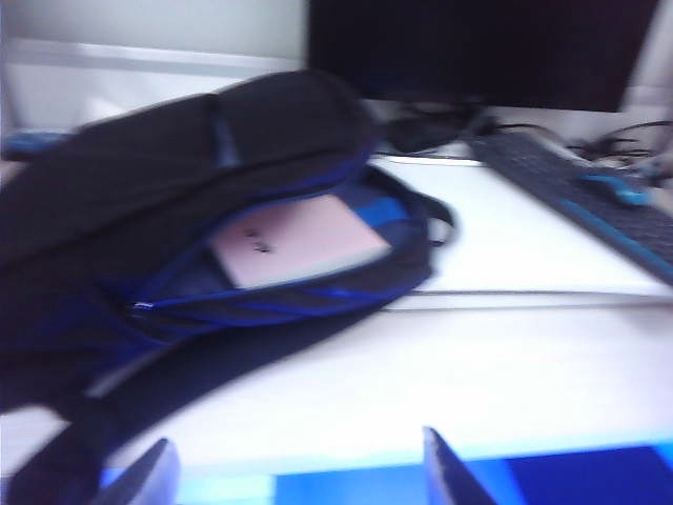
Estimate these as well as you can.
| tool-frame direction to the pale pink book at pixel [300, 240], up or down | down |
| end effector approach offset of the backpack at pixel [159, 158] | 0.358 meters |
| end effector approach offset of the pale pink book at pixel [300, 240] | 0.359 meters |
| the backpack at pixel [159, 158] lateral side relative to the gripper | left |
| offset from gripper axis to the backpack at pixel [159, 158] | 0.164 meters to the left; 0.056 meters down |
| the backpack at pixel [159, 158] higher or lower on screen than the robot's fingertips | higher |
